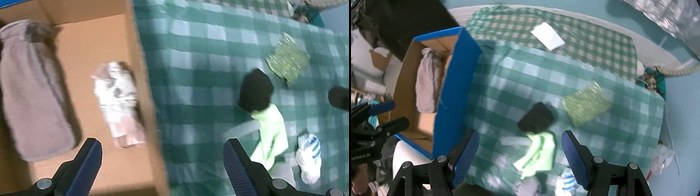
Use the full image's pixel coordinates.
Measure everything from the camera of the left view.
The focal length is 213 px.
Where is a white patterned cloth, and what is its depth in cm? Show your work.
Location: (118, 104)
Opposite edges: (110, 62), (126, 147)
Size in the image = √((126 − 110)² + (147 − 62)²) = 86 px
Actual size ≈ 11.6 cm
Depth = focal length × actual size / size in the image = 213 × 11.6 / 86 = 28.7 cm
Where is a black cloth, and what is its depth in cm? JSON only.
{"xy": [256, 90], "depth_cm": 30.9}
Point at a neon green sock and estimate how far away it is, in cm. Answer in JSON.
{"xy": [272, 133], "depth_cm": 31.4}
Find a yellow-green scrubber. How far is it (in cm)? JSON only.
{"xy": [287, 59], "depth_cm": 36.3}
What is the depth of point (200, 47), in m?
0.354
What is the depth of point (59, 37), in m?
0.323
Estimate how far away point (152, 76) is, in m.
0.329
